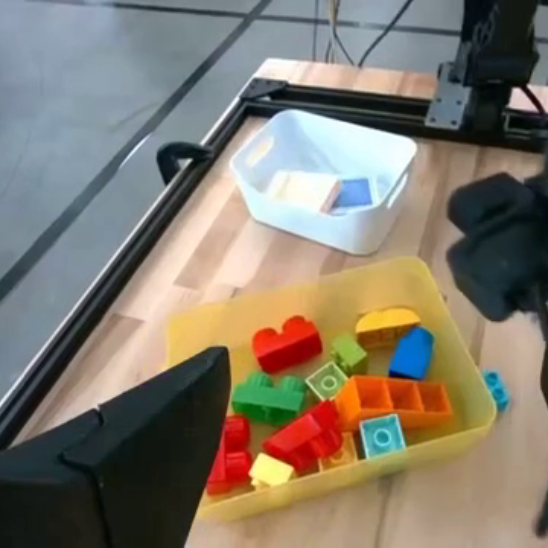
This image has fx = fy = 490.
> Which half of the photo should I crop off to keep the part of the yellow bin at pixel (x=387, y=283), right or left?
left
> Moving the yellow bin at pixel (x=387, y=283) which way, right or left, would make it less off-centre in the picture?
left
